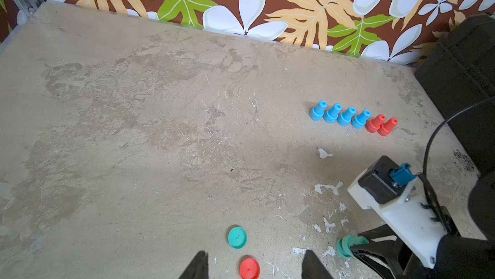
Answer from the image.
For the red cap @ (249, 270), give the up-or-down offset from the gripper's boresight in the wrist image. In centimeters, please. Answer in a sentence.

Offset is 15.8 cm down.

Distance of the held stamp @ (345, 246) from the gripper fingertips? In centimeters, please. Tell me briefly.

My estimate: 24.0 cm.

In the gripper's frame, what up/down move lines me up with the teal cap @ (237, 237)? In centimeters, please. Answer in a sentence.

The gripper should go 13.5 cm down.

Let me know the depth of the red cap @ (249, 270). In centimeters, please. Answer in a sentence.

It's 25.6 cm away.

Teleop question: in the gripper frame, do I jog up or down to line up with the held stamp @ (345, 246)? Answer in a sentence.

Shift down.

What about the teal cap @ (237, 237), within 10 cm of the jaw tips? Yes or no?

no

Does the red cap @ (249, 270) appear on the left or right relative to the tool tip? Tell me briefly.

Hmm, left.

